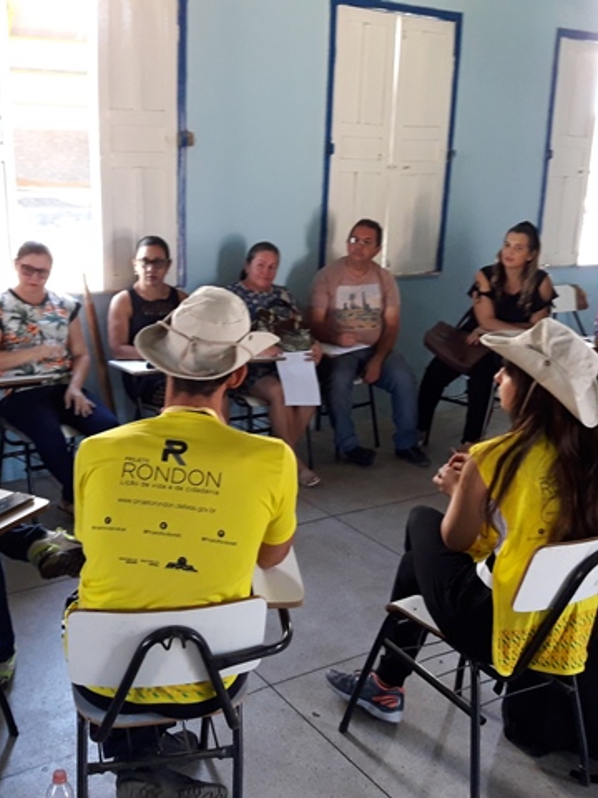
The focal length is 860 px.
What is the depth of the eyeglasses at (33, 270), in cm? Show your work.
Opposite edges: (19, 268), (49, 274)
Physical span: about 13.6 cm
Span in the image = sqrt((49 - 19)^2 + (274 - 268)^2) = 31 px
Depth = focal length * physical span / span in the image = 860 * 13.6 / 31 = 377.3 cm
